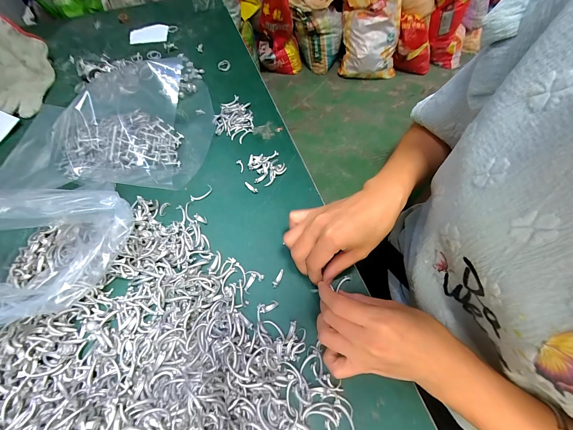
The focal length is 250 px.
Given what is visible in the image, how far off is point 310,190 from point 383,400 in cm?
24.0

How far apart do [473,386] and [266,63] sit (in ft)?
5.868

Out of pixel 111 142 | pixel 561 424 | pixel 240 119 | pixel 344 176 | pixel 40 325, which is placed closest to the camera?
pixel 561 424

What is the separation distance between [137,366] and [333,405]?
18.7cm

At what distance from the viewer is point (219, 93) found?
1.404ft

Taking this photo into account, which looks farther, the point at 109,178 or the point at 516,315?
the point at 109,178

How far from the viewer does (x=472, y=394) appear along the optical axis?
8.17 inches

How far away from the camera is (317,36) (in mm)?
1550

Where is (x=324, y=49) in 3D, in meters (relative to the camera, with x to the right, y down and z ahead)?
(0.244, -1.049, 1.605)

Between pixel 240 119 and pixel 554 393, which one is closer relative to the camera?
pixel 554 393

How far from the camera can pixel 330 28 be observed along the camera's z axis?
1556 millimetres

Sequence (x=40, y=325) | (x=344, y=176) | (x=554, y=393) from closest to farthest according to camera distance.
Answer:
1. (x=554, y=393)
2. (x=40, y=325)
3. (x=344, y=176)

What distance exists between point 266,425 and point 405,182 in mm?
270

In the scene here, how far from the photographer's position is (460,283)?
9.29 inches

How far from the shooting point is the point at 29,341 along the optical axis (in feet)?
0.801

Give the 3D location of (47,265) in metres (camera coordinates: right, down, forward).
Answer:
(-0.264, 0.055, 0.279)

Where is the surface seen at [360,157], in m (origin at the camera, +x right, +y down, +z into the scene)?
(0.406, -0.314, 1.380)

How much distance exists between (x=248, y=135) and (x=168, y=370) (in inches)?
12.37

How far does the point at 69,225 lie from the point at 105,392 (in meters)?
0.189

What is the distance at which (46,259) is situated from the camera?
28.1cm

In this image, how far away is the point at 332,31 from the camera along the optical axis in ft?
5.167

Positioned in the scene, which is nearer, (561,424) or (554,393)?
(554,393)

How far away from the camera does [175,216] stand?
32.6 cm
